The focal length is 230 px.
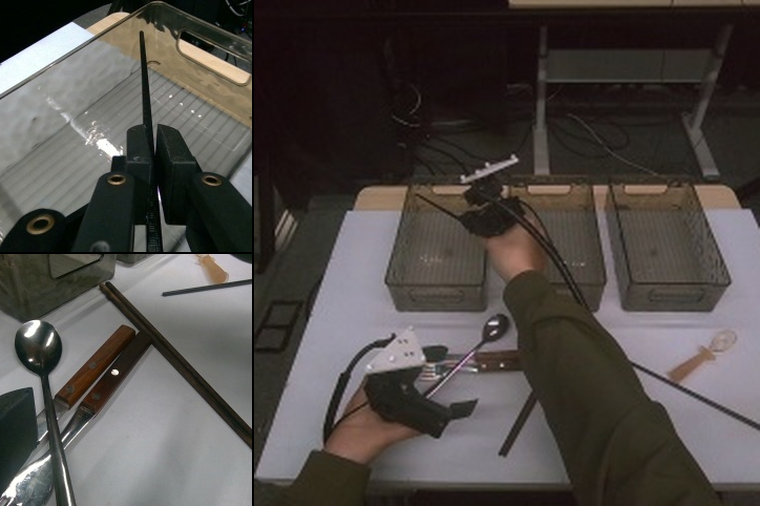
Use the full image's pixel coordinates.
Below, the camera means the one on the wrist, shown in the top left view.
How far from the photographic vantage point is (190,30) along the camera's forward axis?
0.729 feet

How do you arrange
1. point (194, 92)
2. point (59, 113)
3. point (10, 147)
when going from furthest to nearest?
point (194, 92) > point (59, 113) > point (10, 147)

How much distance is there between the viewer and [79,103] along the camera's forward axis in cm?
23.6

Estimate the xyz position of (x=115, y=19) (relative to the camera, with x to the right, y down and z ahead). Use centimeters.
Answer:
(-1.8, -17.0, 36.3)

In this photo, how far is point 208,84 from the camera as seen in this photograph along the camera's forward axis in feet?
0.79

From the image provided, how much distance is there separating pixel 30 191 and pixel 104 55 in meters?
0.14

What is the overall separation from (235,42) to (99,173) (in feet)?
0.54

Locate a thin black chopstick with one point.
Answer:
(144, 79)

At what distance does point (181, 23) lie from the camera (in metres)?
0.23

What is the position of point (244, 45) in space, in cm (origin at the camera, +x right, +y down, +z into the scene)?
(10.0, -6.8, 19.1)

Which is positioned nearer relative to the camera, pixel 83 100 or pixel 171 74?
pixel 83 100

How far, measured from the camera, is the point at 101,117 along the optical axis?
0.789 ft

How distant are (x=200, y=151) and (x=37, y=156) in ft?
0.51

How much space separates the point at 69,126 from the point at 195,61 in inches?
5.89

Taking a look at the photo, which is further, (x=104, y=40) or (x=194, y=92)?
(x=194, y=92)

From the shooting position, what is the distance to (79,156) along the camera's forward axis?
0.713ft

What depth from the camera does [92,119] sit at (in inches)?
9.44

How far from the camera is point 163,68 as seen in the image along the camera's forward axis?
0.895ft
